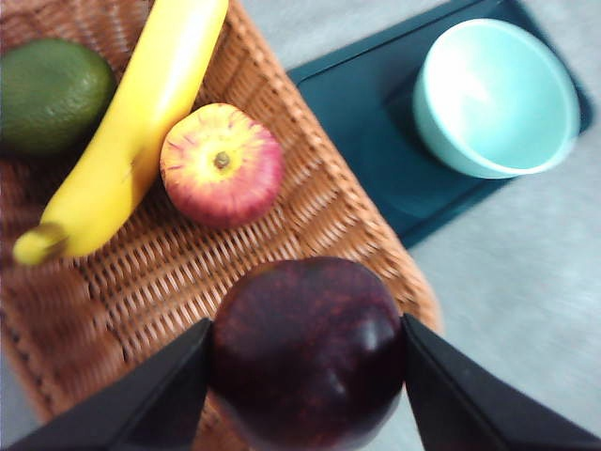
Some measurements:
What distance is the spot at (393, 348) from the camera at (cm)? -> 10.4 cm
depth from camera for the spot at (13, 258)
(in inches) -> 8.6 in
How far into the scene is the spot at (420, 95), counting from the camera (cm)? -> 30.2 cm
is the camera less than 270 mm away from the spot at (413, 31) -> Nope
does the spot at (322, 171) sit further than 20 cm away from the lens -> Yep
